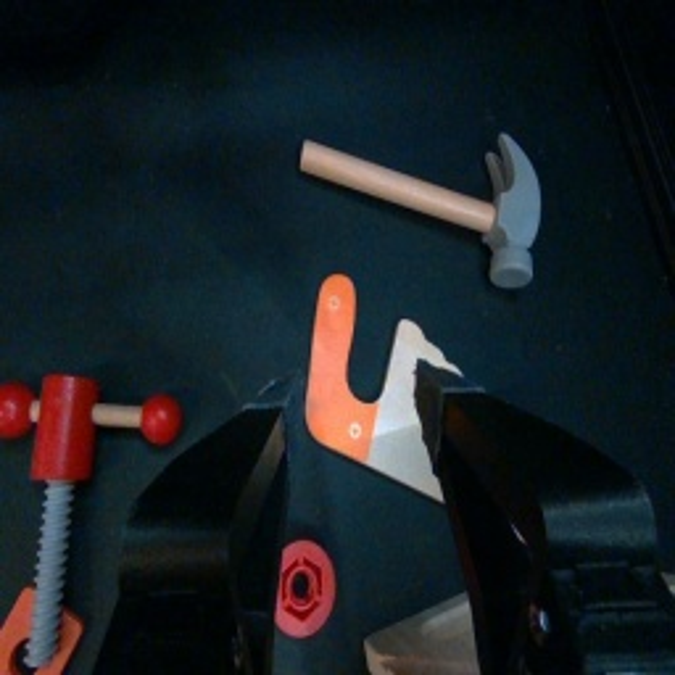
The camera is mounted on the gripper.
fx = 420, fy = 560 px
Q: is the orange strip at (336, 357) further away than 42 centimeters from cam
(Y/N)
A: N
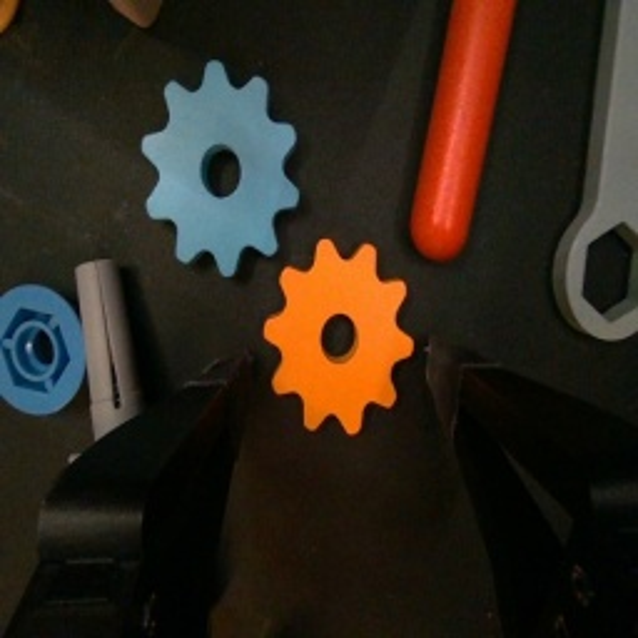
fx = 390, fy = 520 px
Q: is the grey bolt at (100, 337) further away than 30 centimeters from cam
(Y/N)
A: N
